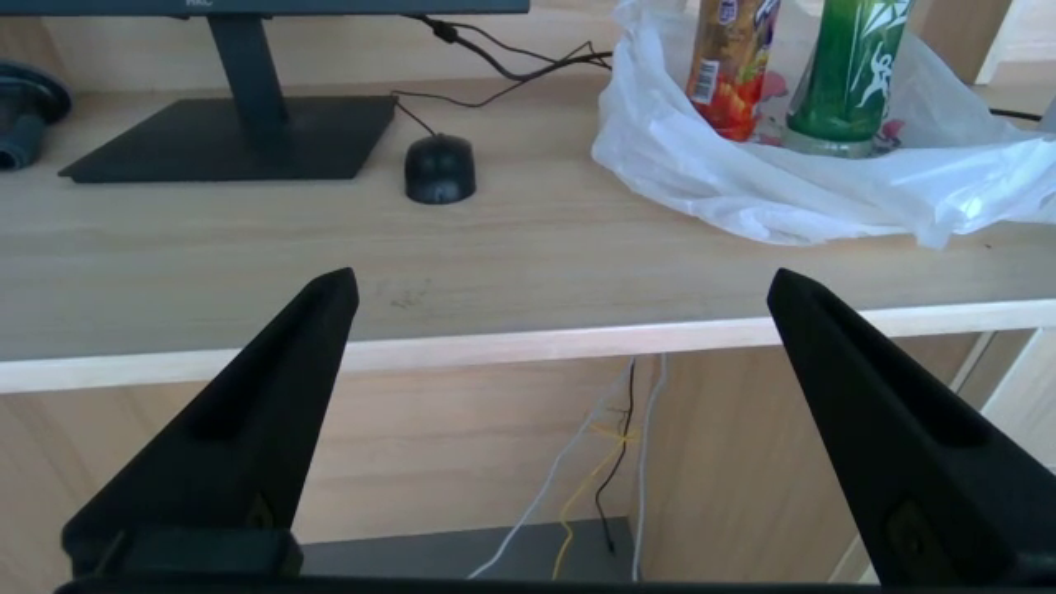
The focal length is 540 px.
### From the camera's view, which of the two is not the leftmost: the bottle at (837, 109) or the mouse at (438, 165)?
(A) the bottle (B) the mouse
A

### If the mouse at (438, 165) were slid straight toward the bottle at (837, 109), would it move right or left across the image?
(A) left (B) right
B

